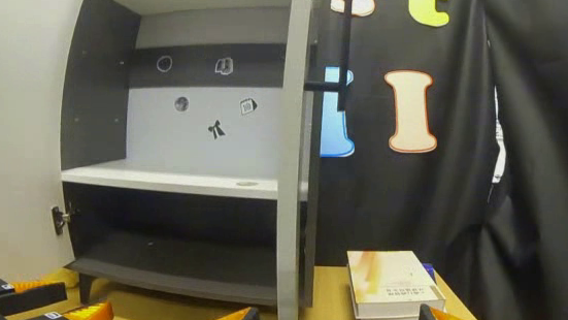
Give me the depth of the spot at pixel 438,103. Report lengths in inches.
~37.5 inches
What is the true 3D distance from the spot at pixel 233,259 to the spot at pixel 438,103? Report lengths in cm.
~80.9 centimetres
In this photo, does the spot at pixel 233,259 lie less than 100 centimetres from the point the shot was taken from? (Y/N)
Y
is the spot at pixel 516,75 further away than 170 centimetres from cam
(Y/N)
N
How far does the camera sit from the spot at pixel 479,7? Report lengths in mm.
~948 millimetres
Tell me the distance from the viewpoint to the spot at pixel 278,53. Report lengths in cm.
~79.4 centimetres
